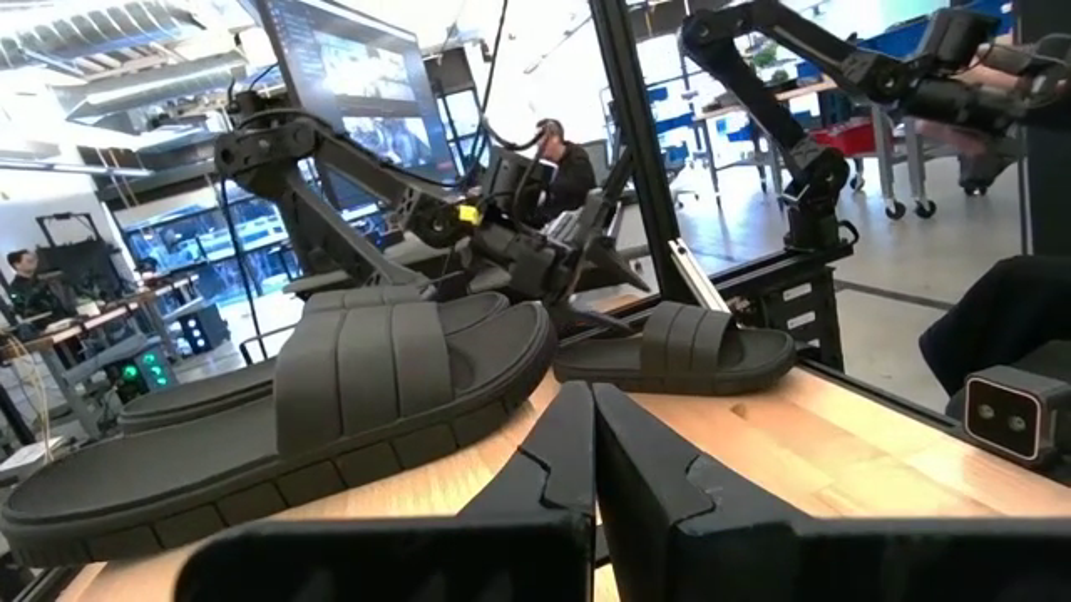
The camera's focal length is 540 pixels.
Input: Would you say the broad strap at pixel column 686, row 328 is wider than 0.1 m?
Output: No.
Input: Estimate the distance between the camera and the broad strap at pixel column 686, row 328.
Output: 0.536 m.
